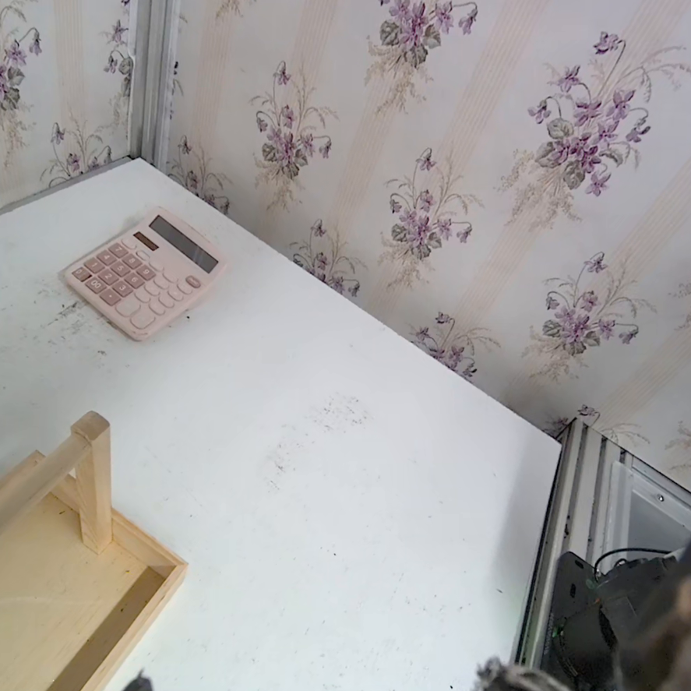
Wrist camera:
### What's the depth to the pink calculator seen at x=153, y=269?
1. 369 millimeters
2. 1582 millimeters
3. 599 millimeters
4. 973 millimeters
3. 599 millimeters

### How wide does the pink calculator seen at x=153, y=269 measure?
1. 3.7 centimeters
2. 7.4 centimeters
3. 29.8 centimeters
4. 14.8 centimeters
4. 14.8 centimeters

